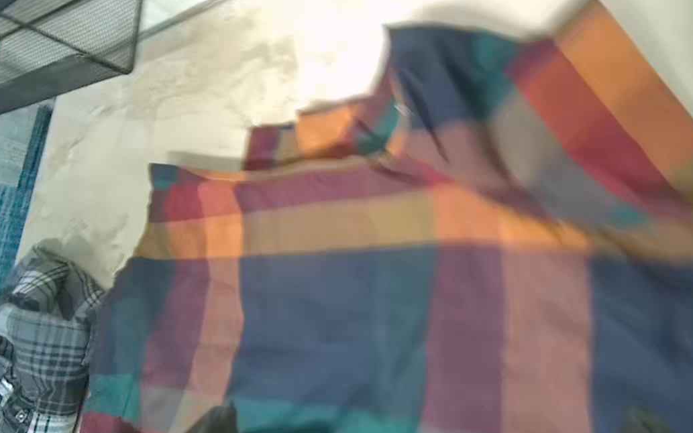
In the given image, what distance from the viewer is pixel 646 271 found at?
0.221 meters

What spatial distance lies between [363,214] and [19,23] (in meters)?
0.554

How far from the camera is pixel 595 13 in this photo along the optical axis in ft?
0.858

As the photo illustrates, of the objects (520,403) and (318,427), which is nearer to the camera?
(520,403)

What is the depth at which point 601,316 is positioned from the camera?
0.233 meters

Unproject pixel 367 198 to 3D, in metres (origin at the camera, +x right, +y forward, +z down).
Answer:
(0.018, 0.344, -0.014)

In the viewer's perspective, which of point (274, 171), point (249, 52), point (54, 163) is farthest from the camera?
point (54, 163)

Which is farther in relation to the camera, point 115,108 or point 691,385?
point 115,108

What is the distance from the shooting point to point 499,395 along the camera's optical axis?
0.851ft

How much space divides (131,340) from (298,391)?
19.7 centimetres

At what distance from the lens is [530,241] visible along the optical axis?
0.856 ft

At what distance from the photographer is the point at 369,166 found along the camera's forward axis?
1.126ft

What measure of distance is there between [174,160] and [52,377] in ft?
0.727

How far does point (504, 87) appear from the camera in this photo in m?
0.286

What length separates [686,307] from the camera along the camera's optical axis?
207 mm

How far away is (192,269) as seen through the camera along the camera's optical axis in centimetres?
46.4

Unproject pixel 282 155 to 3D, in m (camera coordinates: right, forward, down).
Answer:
(-0.055, 0.430, -0.053)

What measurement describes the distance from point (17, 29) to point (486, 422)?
2.315ft

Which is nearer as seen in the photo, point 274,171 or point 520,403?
point 520,403

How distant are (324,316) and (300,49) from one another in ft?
0.815

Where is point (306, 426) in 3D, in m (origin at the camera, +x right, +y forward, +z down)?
(-0.025, 0.345, 0.139)

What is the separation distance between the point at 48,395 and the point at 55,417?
0.069 ft

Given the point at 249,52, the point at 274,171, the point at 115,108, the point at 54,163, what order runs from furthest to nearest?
1. the point at 54,163
2. the point at 115,108
3. the point at 249,52
4. the point at 274,171
